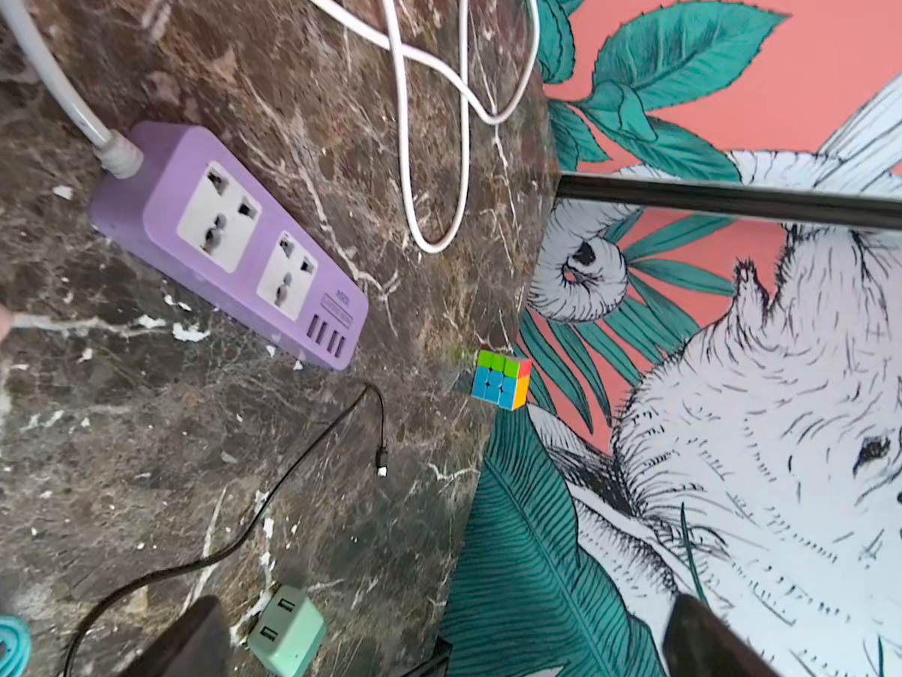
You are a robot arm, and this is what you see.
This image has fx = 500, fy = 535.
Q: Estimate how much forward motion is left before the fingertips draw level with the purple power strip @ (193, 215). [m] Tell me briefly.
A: Close to 0.139 m.
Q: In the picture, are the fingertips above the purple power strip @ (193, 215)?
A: No.
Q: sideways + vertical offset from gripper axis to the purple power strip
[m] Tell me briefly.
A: Shift 0.100 m left and 0.037 m up.
